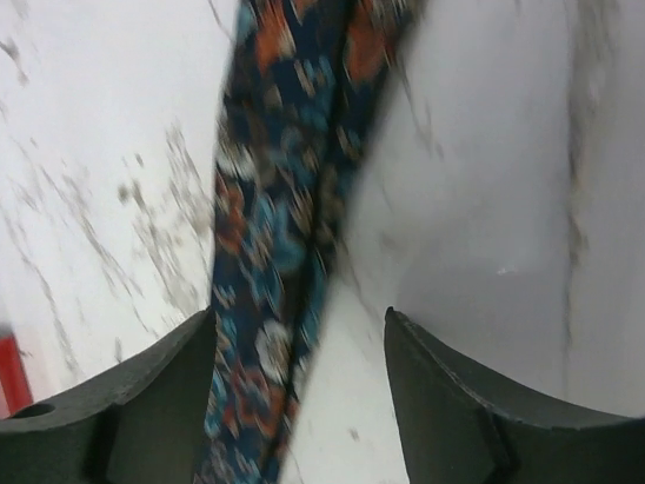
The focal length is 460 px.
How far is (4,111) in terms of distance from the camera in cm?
30.2

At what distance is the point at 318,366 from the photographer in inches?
6.98

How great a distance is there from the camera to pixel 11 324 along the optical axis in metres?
0.385

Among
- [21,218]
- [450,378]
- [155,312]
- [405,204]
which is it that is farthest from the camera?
[21,218]

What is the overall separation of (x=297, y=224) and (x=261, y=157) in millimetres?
26

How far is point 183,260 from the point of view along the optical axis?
0.216 meters

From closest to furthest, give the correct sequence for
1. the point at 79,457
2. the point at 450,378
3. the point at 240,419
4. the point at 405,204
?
1. the point at 79,457
2. the point at 450,378
3. the point at 405,204
4. the point at 240,419

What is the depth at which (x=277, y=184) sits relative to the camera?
6.17 inches

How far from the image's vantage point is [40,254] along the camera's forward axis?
0.316 meters

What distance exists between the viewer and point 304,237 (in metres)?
0.156

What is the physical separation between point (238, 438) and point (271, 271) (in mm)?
89

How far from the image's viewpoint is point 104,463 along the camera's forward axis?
0.214 ft

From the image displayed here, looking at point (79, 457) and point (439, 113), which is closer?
point (79, 457)

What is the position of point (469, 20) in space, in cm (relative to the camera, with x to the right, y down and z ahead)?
(3.8, -5.7, 12.1)

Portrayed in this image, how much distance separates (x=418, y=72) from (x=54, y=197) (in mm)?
248

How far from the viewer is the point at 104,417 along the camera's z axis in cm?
6.8

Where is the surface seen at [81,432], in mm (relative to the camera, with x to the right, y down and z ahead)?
(-32, 26, 59)

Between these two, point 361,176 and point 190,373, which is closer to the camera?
point 190,373

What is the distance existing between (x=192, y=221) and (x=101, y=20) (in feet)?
0.351

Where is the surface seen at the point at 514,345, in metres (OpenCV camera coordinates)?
(0.054, 0.029, 0.131)

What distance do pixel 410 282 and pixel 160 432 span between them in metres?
0.086

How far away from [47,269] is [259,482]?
0.216 metres

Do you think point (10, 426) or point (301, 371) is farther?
point (301, 371)
